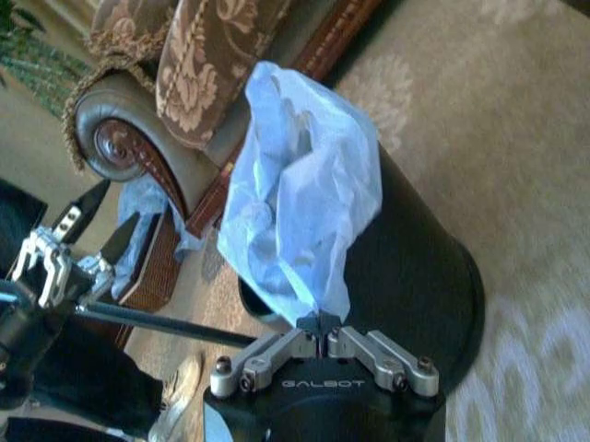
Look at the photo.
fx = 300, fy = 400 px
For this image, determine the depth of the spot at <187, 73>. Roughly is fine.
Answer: 825 millimeters
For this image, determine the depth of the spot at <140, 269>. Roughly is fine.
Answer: 1506 millimeters
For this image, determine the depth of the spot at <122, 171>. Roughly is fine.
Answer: 1046 millimeters
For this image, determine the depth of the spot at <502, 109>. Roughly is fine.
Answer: 495 millimeters
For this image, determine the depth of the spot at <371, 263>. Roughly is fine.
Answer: 304 millimeters
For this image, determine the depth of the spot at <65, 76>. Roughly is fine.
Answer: 1725 millimeters
